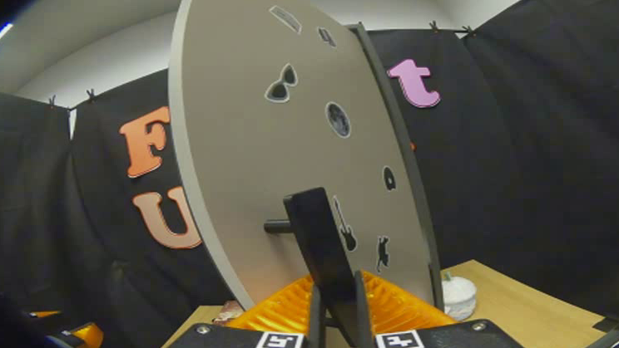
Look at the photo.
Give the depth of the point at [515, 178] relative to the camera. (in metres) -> 0.745 m
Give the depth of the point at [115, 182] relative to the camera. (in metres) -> 0.815 m
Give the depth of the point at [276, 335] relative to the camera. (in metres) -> 0.073 m
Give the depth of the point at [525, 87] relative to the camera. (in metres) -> 0.657 m
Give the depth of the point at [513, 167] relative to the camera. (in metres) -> 0.750 m
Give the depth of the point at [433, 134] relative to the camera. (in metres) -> 0.772 m
